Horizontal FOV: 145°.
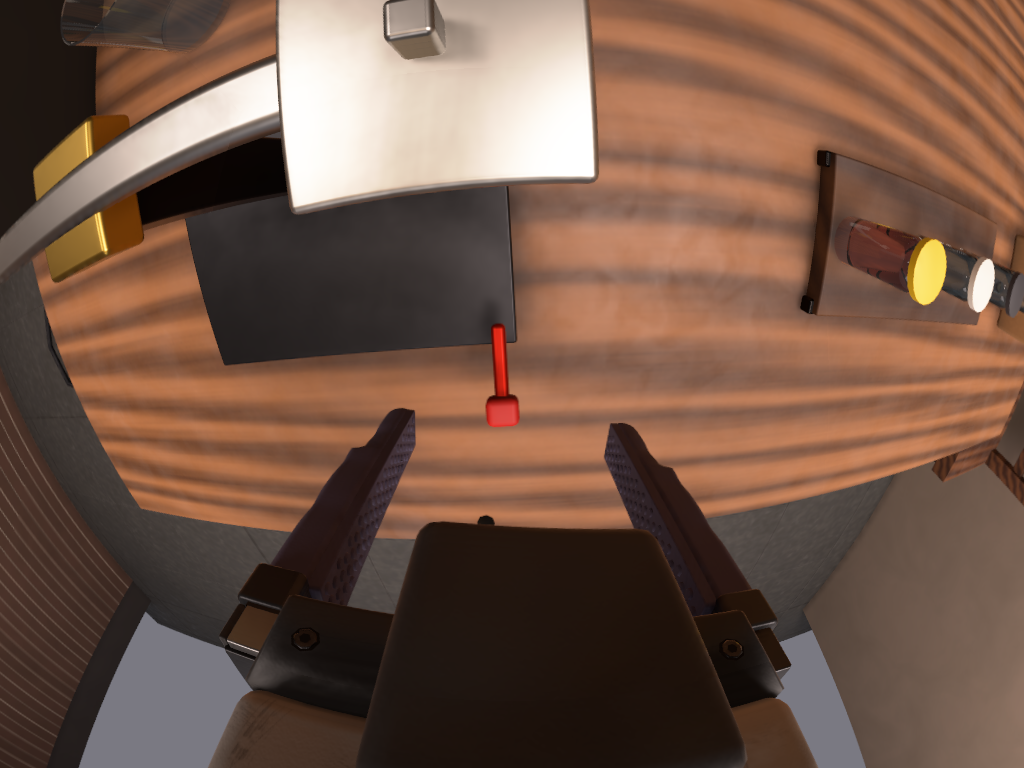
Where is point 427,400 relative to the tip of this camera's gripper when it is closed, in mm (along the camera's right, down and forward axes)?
(-61, -9, 118)

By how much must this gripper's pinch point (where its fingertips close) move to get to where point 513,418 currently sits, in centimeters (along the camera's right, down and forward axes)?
(0.1, -0.3, 4.6)

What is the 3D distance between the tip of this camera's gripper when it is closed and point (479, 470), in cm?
16.0

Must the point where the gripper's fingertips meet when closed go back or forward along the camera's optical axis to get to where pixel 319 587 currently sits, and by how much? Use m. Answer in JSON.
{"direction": "back", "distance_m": 0.098}

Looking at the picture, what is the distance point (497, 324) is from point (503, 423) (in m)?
0.05

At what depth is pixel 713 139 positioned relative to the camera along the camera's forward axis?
19.6 cm

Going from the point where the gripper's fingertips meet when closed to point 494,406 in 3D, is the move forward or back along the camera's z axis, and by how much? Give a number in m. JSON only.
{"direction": "forward", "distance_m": 0.045}

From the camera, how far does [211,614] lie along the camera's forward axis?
2.03 meters

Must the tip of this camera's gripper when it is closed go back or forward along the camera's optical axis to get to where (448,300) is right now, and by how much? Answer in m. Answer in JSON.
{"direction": "forward", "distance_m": 0.063}

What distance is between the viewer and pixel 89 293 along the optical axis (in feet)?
0.74

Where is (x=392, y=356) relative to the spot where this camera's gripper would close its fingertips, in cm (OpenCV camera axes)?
(-8.2, -4.0, 10.0)

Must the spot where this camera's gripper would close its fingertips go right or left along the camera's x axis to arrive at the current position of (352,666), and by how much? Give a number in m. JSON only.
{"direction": "left", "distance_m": 0.023}

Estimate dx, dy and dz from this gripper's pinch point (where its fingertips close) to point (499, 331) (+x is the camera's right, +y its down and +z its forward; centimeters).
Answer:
(-0.7, -4.9, 4.6)

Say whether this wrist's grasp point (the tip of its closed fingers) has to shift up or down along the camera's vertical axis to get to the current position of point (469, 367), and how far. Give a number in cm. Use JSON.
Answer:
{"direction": "up", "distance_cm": 3.2}

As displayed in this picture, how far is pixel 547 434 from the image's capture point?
30.1 centimetres

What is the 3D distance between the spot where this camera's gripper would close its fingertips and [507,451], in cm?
14.5

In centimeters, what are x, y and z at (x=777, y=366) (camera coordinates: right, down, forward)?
(21.2, -1.4, 27.4)

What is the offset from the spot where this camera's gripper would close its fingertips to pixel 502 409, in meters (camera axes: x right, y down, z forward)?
(-0.005, -0.008, 0.045)
